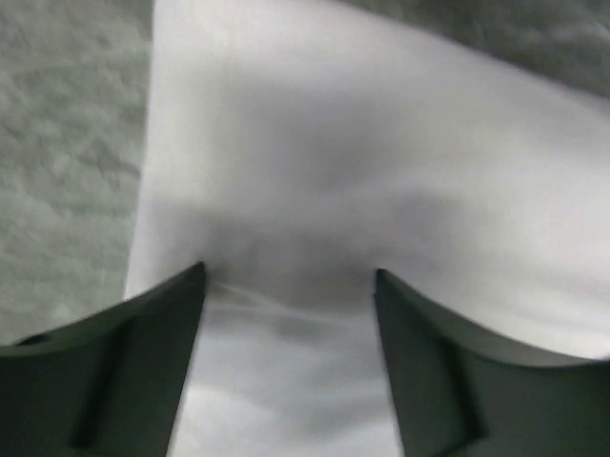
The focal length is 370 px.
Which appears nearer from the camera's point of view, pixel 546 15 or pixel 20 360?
pixel 20 360

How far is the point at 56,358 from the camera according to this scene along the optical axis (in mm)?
63

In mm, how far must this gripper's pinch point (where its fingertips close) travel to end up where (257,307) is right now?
23

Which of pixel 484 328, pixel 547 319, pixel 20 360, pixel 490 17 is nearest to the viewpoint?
pixel 20 360

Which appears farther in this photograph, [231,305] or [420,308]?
[231,305]

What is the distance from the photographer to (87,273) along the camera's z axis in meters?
0.155

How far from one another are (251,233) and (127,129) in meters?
0.061

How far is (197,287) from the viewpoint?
0.141 metres

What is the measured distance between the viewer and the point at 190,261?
0.154 metres

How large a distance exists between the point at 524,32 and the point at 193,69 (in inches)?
4.73

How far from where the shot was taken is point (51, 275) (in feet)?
0.509

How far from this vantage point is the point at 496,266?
0.520 ft

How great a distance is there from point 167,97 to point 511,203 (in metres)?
0.141

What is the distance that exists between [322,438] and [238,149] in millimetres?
143

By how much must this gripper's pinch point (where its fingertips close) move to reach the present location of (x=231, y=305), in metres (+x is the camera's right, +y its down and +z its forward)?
(-0.025, 0.014, 0.010)

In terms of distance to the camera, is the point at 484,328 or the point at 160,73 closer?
the point at 484,328

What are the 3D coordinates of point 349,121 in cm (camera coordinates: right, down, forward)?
(1.7, -4.1, 14.0)

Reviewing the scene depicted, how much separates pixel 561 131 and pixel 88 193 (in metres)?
0.187

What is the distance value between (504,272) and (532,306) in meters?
0.022

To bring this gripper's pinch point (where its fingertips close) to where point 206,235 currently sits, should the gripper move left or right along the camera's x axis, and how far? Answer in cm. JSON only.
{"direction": "left", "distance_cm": 3.3}

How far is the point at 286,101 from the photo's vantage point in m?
0.137

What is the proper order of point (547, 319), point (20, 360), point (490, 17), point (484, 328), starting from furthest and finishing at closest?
point (547, 319) > point (490, 17) > point (484, 328) > point (20, 360)

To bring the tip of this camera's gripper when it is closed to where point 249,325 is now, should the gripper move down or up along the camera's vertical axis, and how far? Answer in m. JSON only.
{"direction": "down", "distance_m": 0.023}

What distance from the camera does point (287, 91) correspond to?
0.446 ft

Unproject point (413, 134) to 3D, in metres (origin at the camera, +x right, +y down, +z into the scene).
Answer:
(0.042, -0.037, 0.142)

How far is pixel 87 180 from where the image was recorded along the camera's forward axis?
14.4 cm

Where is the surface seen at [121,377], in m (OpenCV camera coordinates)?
(-0.041, 0.033, 0.084)
